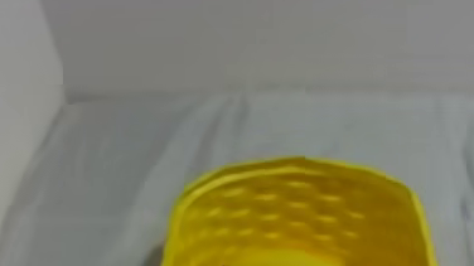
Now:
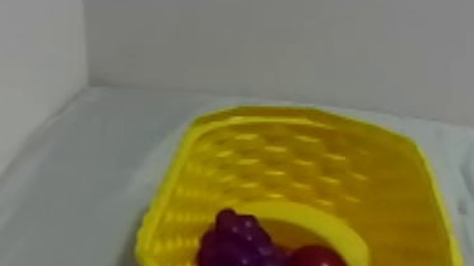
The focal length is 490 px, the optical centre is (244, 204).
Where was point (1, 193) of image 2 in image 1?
[4, 250]
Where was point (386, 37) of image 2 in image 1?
[374, 15]
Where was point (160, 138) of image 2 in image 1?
[150, 160]
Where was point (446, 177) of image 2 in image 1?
[447, 171]
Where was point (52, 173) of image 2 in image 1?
[49, 219]
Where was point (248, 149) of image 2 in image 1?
[239, 202]
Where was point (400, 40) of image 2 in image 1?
[389, 17]
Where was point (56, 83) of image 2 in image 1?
[35, 111]
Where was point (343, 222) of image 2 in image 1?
[342, 261]
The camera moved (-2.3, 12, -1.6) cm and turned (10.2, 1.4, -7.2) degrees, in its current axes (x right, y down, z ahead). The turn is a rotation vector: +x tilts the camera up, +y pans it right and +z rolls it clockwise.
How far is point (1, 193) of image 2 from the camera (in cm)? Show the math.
Same point in image 1: (4, 250)
Lens distortion: too large to triangulate
Depth ≈ 51.0 cm
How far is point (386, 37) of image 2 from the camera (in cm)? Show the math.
Same point in image 1: (374, 15)
Lens distortion: too large to triangulate
Depth ≈ 64.1 cm
